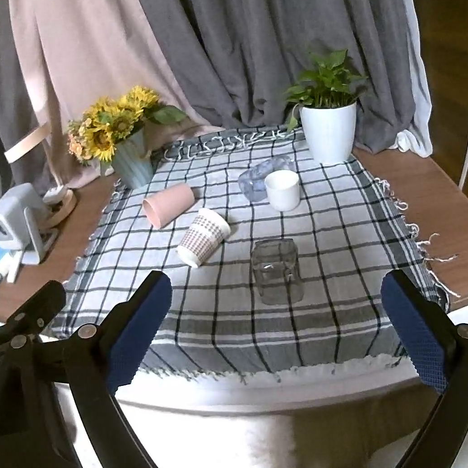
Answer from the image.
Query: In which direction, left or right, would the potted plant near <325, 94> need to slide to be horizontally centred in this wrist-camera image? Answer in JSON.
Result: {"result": "left"}
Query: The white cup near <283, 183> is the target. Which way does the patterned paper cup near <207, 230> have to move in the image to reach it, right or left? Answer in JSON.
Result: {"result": "right"}
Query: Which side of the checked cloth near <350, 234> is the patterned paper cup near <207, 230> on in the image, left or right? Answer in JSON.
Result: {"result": "left"}
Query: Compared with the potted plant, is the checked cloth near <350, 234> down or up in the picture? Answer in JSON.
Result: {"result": "down"}
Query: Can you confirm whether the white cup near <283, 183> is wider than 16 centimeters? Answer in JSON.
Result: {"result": false}
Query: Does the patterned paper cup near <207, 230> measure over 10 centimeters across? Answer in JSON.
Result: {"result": false}
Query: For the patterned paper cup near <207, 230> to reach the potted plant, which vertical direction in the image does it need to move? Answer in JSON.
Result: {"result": "up"}
